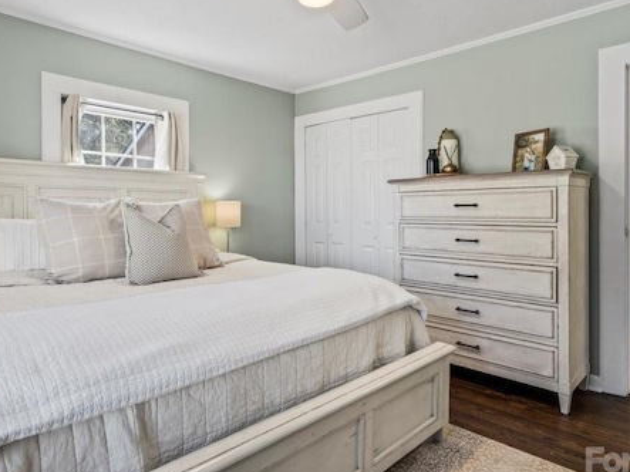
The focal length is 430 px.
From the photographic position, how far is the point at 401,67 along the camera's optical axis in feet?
12.4

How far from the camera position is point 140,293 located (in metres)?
1.73

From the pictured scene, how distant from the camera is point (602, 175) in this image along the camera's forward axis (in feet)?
9.45

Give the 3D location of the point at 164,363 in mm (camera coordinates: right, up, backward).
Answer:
(-405, -338, -1115)

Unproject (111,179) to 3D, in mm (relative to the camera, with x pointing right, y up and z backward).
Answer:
(-1476, 407, -2963)

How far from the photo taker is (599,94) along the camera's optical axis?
2.87 metres

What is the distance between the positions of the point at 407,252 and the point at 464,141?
102cm

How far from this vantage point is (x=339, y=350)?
5.39ft

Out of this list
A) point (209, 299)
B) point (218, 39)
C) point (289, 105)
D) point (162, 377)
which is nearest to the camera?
point (162, 377)

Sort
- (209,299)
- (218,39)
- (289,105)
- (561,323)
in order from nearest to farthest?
(209,299) → (561,323) → (218,39) → (289,105)

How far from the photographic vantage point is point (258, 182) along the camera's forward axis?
4208 mm

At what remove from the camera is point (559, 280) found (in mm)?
2597

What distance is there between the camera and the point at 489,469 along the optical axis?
199 cm

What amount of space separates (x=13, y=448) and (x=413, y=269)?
271 cm

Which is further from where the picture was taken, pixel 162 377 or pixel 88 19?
pixel 88 19

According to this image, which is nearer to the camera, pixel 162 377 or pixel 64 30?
pixel 162 377

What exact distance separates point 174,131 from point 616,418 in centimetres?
350

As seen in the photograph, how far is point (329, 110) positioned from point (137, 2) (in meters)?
2.18

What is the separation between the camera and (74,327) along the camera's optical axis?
1.14m

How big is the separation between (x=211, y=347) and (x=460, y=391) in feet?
7.09

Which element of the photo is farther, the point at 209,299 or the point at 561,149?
the point at 561,149

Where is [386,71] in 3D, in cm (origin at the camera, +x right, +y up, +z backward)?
(62, 148, -388)

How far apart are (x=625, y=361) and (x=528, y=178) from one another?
130 cm
